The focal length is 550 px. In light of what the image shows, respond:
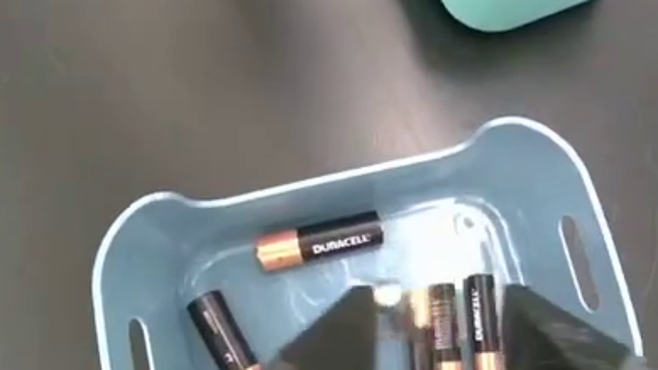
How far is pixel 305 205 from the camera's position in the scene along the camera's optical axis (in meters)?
0.205

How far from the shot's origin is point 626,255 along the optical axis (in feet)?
0.713

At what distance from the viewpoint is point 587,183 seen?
0.515 feet

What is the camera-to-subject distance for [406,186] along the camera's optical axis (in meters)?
0.208

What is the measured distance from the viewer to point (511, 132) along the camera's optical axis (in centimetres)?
18.1

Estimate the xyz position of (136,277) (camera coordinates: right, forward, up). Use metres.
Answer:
(-0.065, 0.192, -0.032)

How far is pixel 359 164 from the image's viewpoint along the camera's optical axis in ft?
0.759

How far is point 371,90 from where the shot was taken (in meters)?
0.239

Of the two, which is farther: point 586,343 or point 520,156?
point 520,156

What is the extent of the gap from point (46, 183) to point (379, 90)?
14.4 cm

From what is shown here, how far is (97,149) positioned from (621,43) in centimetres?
23.4

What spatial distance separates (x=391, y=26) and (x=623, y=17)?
107 mm

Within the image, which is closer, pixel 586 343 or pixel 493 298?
pixel 586 343

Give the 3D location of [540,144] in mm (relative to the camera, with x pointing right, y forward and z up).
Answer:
(69, 173, 13)

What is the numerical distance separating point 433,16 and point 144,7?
128 mm

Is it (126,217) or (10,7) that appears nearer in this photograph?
(126,217)

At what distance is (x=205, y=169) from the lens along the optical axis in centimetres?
23.4
